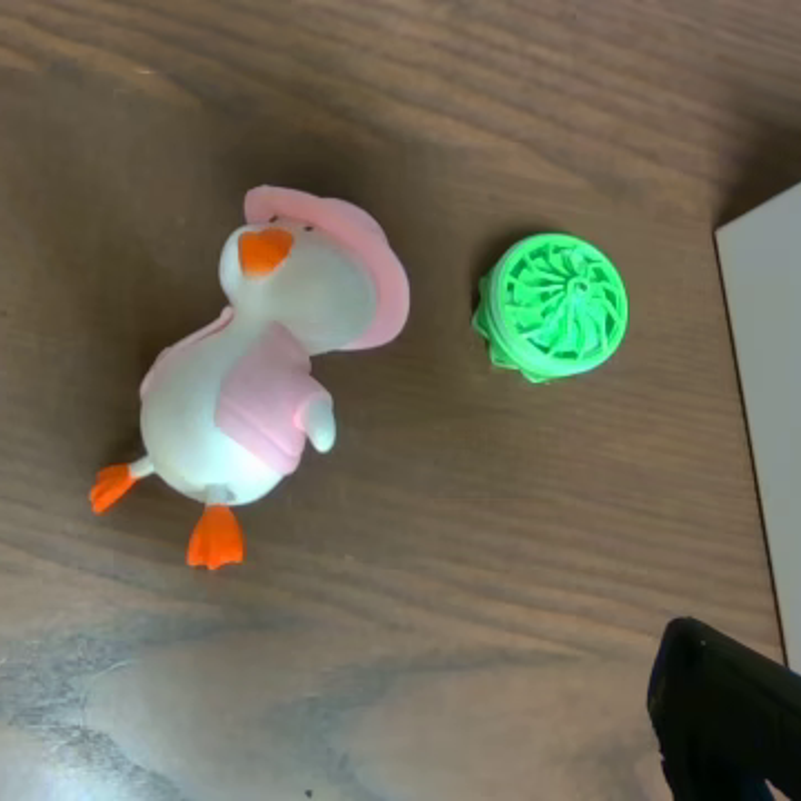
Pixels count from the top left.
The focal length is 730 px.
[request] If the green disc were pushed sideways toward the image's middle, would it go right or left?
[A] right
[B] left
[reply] [B]
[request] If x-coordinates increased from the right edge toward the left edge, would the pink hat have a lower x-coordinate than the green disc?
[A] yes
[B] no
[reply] [B]
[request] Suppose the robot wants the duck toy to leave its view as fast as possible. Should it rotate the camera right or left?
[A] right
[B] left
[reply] [A]
